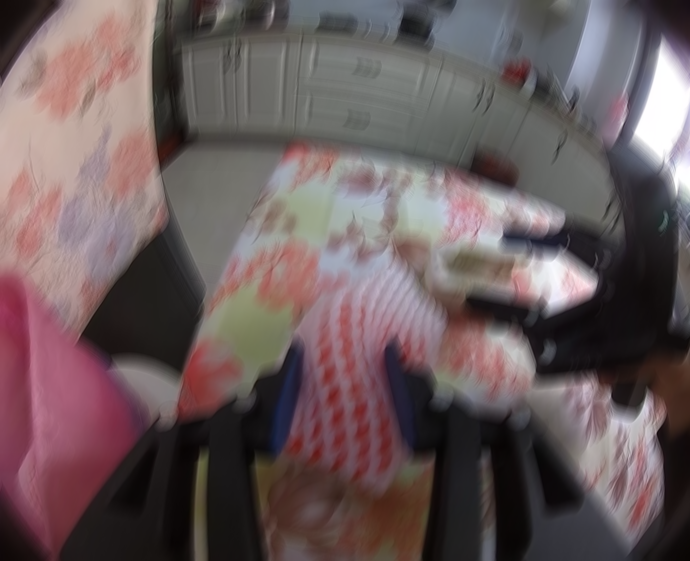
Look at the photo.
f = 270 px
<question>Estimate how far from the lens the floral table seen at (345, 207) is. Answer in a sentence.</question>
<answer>Measured from the camera, the floral table seen at (345, 207) is 252 millimetres away.</answer>
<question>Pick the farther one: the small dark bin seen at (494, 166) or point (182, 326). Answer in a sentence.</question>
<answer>Of the small dark bin seen at (494, 166) and point (182, 326), the one sitting further away is the small dark bin seen at (494, 166).</answer>
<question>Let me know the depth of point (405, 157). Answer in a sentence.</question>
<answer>By my estimate, point (405, 157) is 1485 millimetres from the camera.</answer>
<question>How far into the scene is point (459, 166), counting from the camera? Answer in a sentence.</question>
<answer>From the lens, point (459, 166) is about 1454 millimetres away.</answer>
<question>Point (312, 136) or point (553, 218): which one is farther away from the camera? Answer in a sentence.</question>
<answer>Between point (312, 136) and point (553, 218), the object deeper in the scene is point (312, 136).</answer>
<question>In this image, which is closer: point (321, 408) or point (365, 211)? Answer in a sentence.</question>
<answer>Of point (321, 408) and point (365, 211), the lower depth value goes to point (321, 408).</answer>
